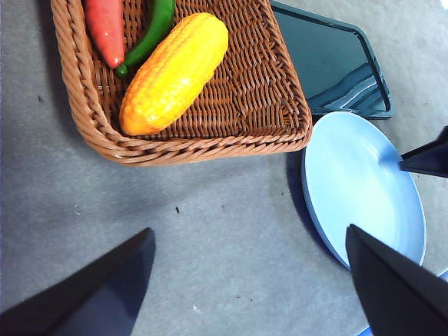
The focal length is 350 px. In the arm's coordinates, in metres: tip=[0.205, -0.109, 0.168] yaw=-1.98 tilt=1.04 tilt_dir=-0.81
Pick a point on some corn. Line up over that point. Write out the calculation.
Corn: pixel (173, 73)
Going straight down, the gripper lands at: (128, 301)
Gap right in the image ~ -0.011 m, ignoring height (the point only appears right of the landing spot because of the viewpoint)
Gap up in the image ~ 0.144 m
Image right, in the arm's axes = (cos(yaw), sin(yaw)) = (cos(-1.98), sin(-1.98)) = (-0.398, -0.917)
Image up, in the arm's axes = (-sin(yaw), cos(yaw)) = (0.917, -0.398)
Move = gap right * image right + gap up * image up = -0.011 * (-0.398, -0.917) + 0.144 * (0.917, -0.398) = (0.136, -0.047) m
Target = tip + move = (0.205, -0.109) + (0.136, -0.047) = (0.341, -0.156) m
Length of the move = sqrt(0.136**2 + (-0.047)**2) = 0.144 m
Lined up already (within 0.02 m)? 0.144 >= 0.02, so no
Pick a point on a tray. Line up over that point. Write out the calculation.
Tray: pixel (330, 59)
Going straight down, the gripper lands at: (128, 301)
Gap right in the image ~ 0.225 m
Gap up in the image ~ 0.339 m
Image right, in the arm's axes = (cos(yaw), sin(yaw)) = (cos(-1.98), sin(-1.98)) = (-0.398, -0.917)
Image up, in the arm's axes = (-sin(yaw), cos(yaw)) = (0.917, -0.398)
Move = gap right * image right + gap up * image up = 0.225 * (-0.398, -0.917) + 0.339 * (0.917, -0.398) = (0.221, -0.341) m
Target = tip + move = (0.205, -0.109) + (0.221, -0.341) = (0.426, -0.450) m
Length of the move = sqrt(0.221**2 + (-0.341)**2) = 0.406 m
Lined up already (within 0.02 m)? 0.406 >= 0.02, so no
